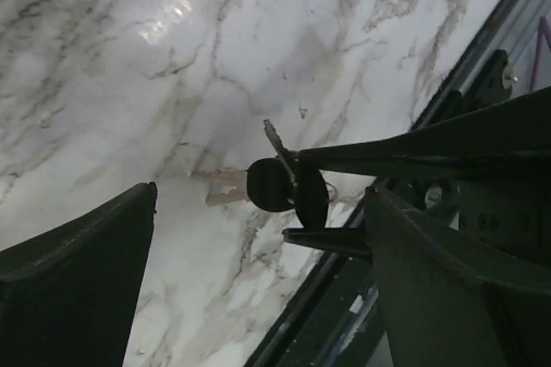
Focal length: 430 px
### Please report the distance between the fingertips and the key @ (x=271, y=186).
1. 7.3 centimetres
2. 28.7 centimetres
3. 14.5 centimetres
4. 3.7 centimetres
4

